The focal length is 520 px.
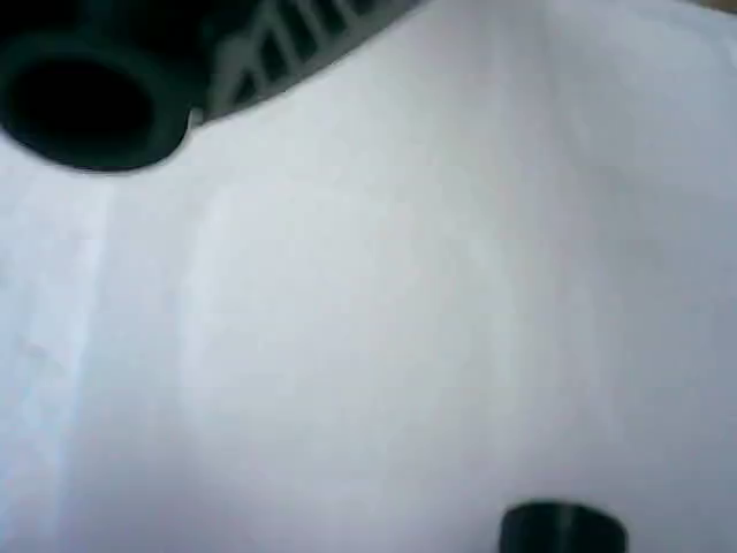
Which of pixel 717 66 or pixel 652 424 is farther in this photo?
pixel 717 66

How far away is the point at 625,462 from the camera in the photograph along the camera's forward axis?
0.086 metres

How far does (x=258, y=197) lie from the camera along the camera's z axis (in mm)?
93

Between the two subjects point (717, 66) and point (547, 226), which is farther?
point (717, 66)

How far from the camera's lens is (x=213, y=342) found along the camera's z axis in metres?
0.080

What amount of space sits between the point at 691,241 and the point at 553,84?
1.88 inches

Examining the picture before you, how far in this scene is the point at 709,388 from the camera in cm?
9.6

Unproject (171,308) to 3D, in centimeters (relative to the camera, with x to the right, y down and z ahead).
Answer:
(-3.3, 0.5, 8.1)

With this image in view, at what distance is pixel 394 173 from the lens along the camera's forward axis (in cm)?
10.2

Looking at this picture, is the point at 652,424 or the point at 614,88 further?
the point at 614,88

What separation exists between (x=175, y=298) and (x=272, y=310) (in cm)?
1.5

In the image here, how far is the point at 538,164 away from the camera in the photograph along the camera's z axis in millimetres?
112

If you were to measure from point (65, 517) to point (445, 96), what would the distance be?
0.102 meters

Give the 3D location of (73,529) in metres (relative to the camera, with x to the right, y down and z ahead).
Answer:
(-0.039, 0.032, 0.065)

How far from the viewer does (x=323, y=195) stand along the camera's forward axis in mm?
96

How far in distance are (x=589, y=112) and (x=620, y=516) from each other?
8.8cm

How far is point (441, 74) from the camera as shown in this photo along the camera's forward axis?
0.387 ft
